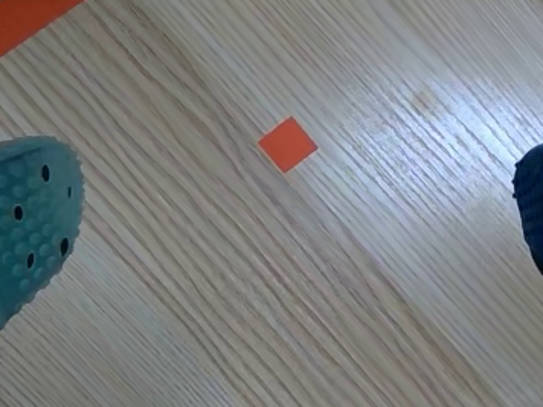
At what distance from the camera does the spot at <462, 406> appear?
=> about 27.4cm
At what distance from the camera does the spot at <272, 73> appear?
=> about 27.4cm
At what distance from the camera does the spot at <202, 70> appear?
=> about 27.0cm
